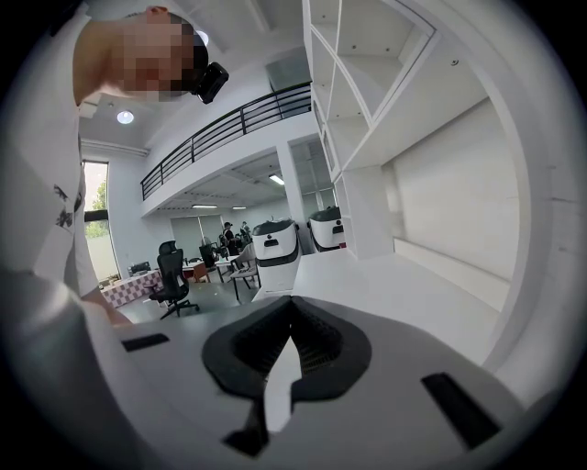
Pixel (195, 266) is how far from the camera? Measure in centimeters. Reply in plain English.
308 cm from the camera.
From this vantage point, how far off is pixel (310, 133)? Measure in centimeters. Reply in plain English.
About 195 cm from the camera.
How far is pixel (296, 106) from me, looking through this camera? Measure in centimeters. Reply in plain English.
207 cm, roughly.
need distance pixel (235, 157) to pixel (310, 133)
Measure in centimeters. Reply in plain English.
They're about 138 cm apart.
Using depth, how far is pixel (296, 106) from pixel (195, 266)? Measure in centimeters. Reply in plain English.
They're about 427 cm apart.
